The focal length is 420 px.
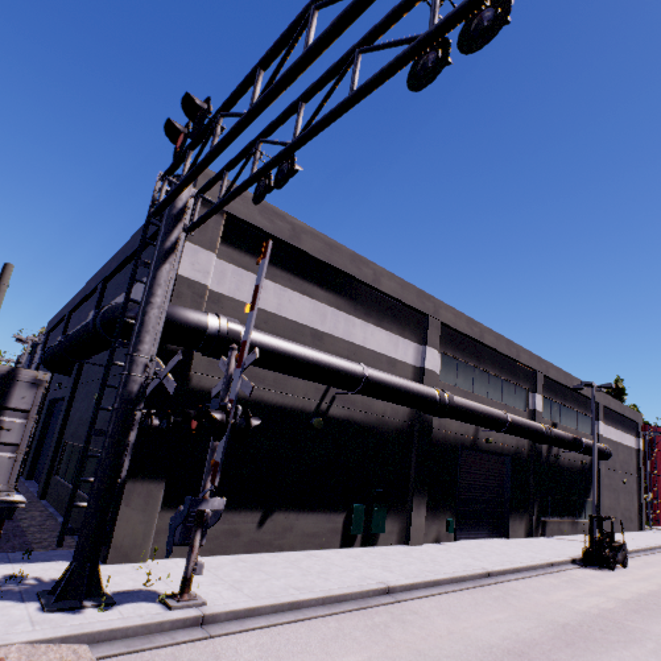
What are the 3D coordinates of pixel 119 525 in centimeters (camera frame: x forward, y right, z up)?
(1037, -505, -475)

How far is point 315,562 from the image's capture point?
1224 cm

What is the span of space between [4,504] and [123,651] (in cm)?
420

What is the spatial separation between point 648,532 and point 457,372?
1246 inches

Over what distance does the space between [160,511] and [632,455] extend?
4185cm

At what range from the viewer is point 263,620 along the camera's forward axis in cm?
809

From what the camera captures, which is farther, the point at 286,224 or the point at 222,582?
the point at 286,224

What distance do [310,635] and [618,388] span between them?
172 ft

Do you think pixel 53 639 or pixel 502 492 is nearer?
pixel 53 639

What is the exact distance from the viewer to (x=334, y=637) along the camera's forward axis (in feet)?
25.4

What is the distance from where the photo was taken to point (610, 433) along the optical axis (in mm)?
33320

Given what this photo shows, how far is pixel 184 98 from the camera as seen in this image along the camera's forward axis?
716 centimetres

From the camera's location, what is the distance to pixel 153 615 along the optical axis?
7365 mm

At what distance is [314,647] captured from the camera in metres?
7.29

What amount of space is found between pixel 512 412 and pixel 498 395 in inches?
65.2

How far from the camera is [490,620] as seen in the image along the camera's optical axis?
9422 mm

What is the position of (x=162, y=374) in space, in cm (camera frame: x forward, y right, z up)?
(938, -356, -97)

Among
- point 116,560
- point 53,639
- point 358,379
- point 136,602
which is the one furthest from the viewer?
point 358,379

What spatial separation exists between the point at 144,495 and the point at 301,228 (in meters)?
9.59

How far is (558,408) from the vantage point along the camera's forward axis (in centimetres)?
2774

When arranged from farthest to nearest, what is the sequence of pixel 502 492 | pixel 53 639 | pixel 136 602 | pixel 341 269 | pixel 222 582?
pixel 502 492
pixel 341 269
pixel 222 582
pixel 136 602
pixel 53 639

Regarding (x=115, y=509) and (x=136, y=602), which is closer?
(x=136, y=602)

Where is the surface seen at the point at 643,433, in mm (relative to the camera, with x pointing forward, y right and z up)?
(42361, 33930, -11174)
